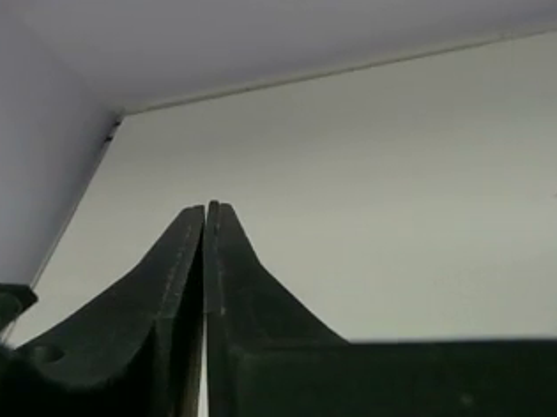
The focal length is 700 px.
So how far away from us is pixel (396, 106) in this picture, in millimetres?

731 mm

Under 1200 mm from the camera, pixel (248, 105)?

yes

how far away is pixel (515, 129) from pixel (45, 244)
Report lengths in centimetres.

67.0 cm

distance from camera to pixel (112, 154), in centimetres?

99.3 cm

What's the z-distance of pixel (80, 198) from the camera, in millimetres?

993 mm

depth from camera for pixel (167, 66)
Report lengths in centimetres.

95.1 cm

